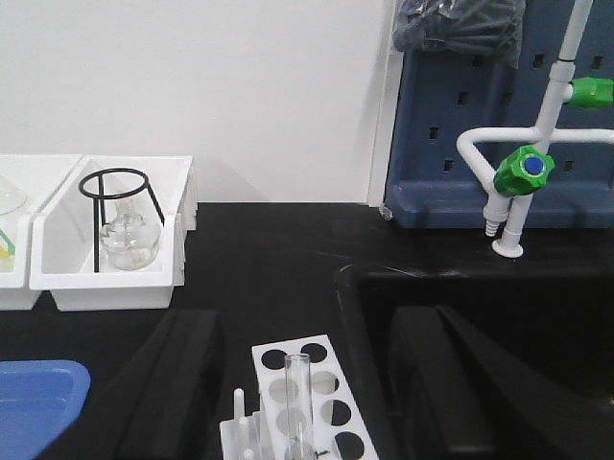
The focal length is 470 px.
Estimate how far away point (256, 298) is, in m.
0.608
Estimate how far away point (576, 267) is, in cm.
69.3
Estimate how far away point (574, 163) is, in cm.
79.2
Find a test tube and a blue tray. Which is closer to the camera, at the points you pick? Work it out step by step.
Test tube: at (299, 407), depth ~ 35.8 cm
Blue tray: at (43, 393), depth ~ 46.1 cm
Depths: 35.8 < 46.1
Closer: test tube
